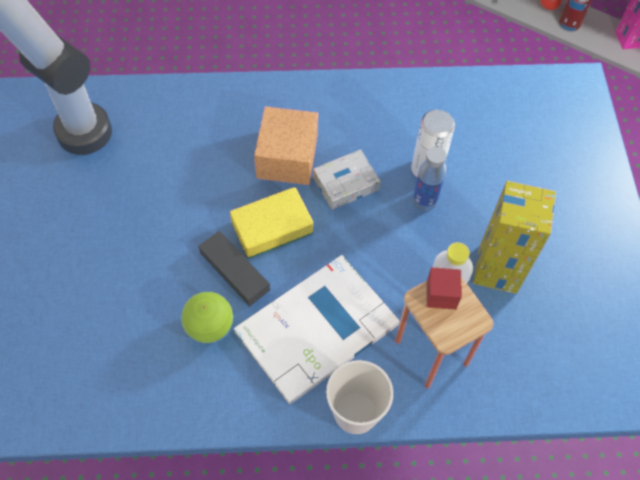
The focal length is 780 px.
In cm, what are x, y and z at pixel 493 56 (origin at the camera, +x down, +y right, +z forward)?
(-54.2, 51.3, 230.3)

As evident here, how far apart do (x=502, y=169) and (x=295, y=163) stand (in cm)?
36.0

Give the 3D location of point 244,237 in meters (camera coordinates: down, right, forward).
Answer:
(-0.004, -0.118, 1.223)

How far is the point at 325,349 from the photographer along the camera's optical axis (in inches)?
45.62

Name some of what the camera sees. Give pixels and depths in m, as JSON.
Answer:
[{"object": "block", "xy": [444, 288], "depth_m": 1.006}, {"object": "sponge", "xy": [271, 222], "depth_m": 1.236}]

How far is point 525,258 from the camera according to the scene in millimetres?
1124

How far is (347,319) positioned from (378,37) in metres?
1.366

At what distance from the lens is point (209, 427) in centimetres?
111.5

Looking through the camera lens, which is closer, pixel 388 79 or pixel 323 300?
pixel 323 300

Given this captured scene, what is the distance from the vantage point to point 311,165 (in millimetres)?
1311

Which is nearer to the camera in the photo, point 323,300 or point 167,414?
point 167,414

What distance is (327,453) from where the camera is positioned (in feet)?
5.702

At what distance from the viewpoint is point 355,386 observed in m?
1.122

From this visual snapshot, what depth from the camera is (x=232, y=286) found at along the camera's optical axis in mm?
1211

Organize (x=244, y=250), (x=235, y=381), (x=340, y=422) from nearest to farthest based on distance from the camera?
(x=340, y=422), (x=235, y=381), (x=244, y=250)

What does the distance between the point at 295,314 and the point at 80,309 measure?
332 millimetres

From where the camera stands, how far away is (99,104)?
139.0 centimetres

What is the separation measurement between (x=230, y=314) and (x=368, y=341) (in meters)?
0.209
